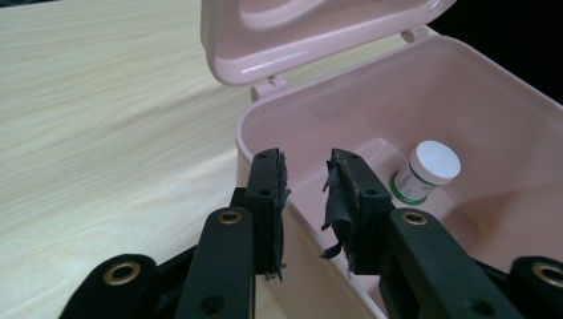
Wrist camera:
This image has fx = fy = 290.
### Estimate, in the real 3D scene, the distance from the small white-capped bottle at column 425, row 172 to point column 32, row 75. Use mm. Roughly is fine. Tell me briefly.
404 mm or so.

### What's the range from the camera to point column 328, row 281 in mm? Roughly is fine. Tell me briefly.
It's 105 mm away.

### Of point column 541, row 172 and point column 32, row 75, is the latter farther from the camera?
yes

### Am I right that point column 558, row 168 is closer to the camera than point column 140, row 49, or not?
yes

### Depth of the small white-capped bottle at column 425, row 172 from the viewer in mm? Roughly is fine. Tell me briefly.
It's roughly 246 mm from the lens.

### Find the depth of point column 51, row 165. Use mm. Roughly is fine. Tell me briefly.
247 mm from the camera.

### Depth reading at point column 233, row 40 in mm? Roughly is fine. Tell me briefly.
Approximately 146 mm.

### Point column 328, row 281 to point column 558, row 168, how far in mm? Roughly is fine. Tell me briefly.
They're about 221 mm apart.

